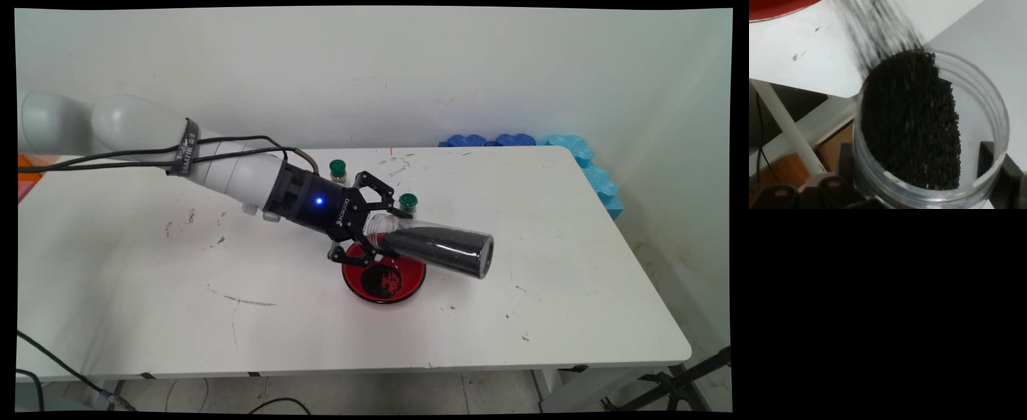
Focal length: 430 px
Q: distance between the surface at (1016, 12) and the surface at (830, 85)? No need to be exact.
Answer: 479 millimetres
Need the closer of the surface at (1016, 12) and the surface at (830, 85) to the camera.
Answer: the surface at (830, 85)
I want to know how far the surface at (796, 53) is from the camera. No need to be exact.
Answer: 456 millimetres
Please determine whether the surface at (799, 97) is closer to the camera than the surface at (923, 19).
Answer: no
